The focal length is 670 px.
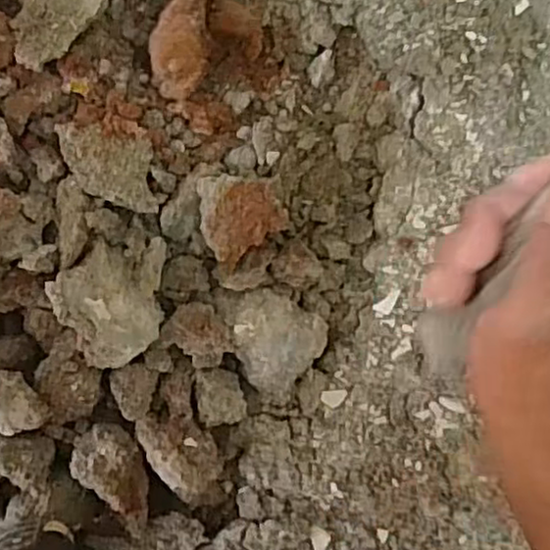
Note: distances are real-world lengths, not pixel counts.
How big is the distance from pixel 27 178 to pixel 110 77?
10.7 cm

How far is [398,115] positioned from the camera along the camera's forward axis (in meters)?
0.601

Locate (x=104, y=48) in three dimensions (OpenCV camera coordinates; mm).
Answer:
(-140, -187, 527)

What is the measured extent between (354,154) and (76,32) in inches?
10.30

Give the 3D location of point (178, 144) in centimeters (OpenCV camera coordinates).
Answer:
(-8.0, -10.9, 54.8)

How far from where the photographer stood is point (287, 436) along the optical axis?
0.590 m

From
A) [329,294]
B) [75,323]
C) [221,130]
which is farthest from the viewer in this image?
[329,294]

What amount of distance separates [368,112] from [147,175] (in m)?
0.203

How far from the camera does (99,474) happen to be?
1.741 ft

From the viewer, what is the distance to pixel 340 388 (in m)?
0.601

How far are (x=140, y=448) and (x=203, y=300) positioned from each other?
13.0 centimetres

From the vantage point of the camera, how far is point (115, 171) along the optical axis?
51.4 centimetres

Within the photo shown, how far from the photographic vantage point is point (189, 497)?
576 mm

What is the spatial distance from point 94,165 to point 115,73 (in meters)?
0.079

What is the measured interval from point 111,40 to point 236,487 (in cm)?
39.2

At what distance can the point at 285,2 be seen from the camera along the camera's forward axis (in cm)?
56.4

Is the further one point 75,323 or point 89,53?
point 89,53

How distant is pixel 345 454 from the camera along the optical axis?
0.605 metres

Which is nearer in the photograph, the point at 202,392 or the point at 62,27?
the point at 62,27

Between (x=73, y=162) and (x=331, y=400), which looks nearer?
(x=73, y=162)

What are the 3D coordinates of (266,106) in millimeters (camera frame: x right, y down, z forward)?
(-8, -146, 579)

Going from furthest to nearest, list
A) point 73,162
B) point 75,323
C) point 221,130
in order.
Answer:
point 221,130
point 73,162
point 75,323

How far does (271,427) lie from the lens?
22.99 inches
